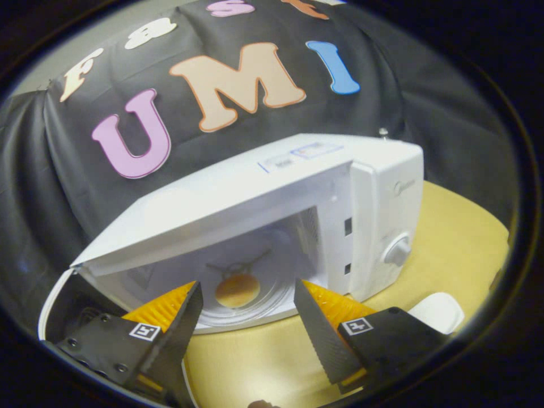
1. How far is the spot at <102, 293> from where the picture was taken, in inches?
4.8
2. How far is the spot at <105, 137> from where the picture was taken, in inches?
13.7
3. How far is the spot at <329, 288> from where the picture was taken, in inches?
8.8
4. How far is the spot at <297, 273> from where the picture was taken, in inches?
11.1
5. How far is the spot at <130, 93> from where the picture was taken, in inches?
12.8
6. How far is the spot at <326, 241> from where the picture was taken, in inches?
7.1
